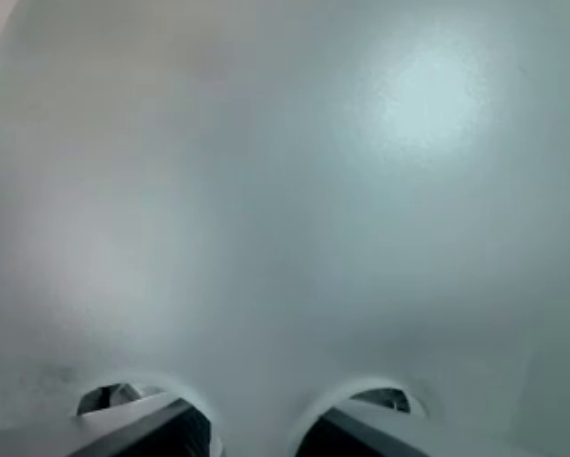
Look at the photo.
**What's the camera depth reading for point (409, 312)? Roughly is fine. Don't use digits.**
eighty-eight millimetres

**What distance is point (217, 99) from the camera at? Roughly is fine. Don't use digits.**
ninety-seven millimetres

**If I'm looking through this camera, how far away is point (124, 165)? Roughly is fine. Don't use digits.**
ninety-three millimetres

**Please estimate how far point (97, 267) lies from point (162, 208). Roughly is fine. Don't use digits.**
thirty-four millimetres

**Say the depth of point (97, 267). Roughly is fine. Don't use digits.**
eighty-seven millimetres

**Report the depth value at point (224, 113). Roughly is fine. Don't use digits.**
ninety-seven millimetres

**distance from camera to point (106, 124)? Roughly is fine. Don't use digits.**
ninety-five millimetres

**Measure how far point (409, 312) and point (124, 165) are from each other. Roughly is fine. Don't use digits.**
one hundred seventeen millimetres

